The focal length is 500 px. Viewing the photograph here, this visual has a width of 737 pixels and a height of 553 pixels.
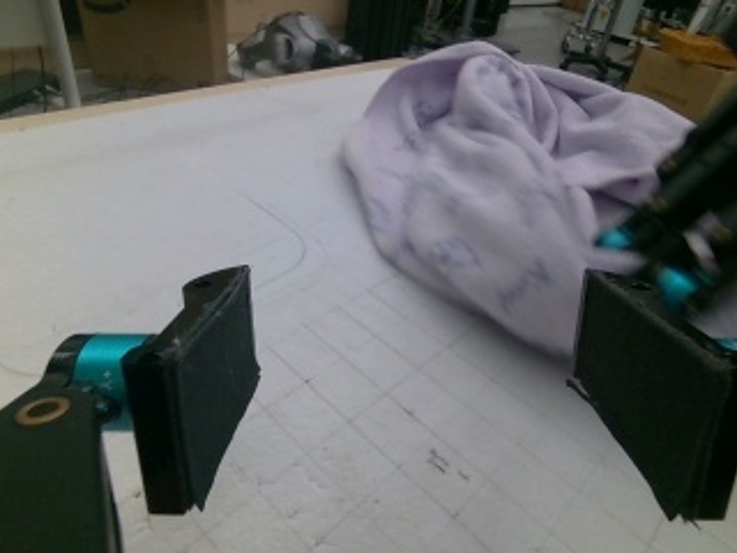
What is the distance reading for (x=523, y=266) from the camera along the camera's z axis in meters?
0.215

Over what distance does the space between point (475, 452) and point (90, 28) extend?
2.380 meters

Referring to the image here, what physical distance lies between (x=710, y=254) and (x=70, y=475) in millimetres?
210

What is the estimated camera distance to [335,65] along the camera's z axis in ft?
7.810

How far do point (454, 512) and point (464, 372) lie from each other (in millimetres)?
61

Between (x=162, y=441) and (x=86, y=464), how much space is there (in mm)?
16

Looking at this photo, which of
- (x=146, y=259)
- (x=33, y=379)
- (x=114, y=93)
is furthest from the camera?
(x=114, y=93)

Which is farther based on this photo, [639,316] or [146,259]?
[146,259]

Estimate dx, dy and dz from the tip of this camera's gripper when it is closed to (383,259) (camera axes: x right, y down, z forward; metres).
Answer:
(-0.001, -0.017, 0.149)

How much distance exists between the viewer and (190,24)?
6.459ft

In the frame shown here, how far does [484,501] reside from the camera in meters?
0.162

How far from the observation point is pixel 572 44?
3651 mm

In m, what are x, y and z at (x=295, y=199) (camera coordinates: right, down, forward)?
(-0.044, -0.046, 0.300)

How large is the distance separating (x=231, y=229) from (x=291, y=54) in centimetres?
232.3

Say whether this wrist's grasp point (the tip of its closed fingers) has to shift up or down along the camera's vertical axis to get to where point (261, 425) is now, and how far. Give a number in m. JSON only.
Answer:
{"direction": "down", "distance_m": 0.044}

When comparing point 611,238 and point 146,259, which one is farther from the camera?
point 146,259

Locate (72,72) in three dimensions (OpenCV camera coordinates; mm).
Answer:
(-999, -688, 1670)

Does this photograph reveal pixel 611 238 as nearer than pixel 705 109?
Yes

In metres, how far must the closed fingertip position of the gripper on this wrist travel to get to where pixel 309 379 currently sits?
0.092

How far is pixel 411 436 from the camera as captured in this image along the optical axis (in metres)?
0.178

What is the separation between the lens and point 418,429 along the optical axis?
0.181m

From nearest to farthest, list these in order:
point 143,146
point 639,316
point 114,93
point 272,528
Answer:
point 639,316 < point 272,528 < point 143,146 < point 114,93

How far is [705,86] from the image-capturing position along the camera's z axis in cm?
223.6

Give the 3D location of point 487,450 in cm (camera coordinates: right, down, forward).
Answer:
(4.2, 6.2, 17.7)

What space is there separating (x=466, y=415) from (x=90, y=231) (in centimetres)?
20.2

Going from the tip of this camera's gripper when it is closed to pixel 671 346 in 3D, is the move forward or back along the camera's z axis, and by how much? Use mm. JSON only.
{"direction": "back", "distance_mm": 37}

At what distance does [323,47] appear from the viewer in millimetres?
2355
